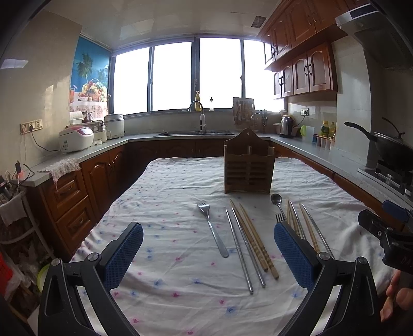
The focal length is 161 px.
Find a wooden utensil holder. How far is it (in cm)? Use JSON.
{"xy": [248, 165], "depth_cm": 44.2}
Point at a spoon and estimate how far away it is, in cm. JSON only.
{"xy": [276, 199], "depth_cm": 40.5}
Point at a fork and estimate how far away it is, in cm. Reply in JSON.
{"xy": [213, 230], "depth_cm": 31.5}
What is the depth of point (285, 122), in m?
1.485
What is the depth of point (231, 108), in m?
1.940
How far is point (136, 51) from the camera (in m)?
1.663
